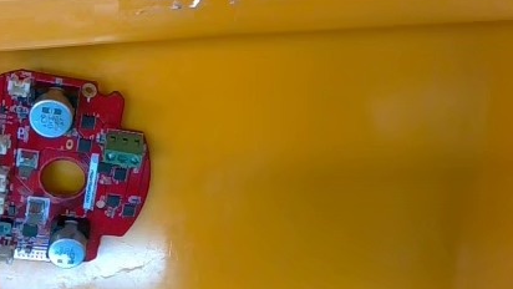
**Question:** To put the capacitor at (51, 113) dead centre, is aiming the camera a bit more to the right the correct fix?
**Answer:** no

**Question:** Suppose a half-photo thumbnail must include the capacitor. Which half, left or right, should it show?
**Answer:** left

